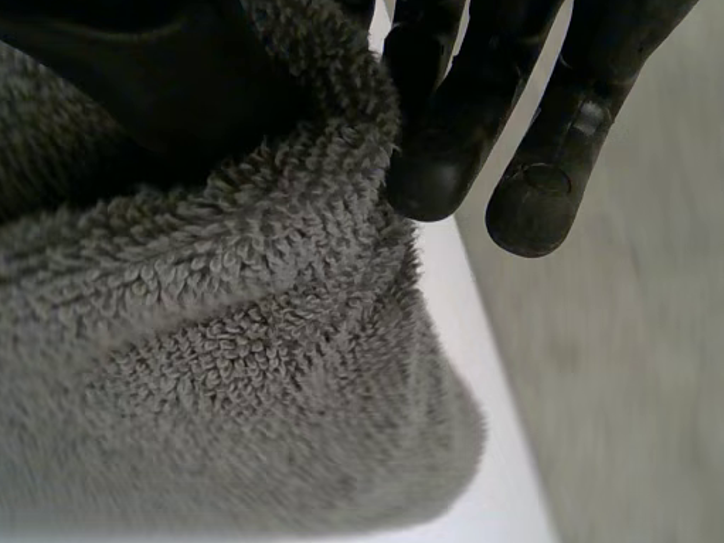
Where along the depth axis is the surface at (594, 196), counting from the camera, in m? ~0.593 m
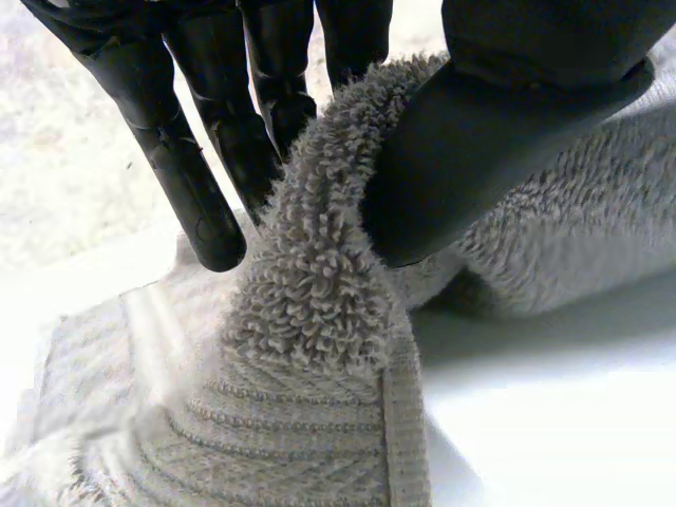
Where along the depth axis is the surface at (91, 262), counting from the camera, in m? ~0.552 m
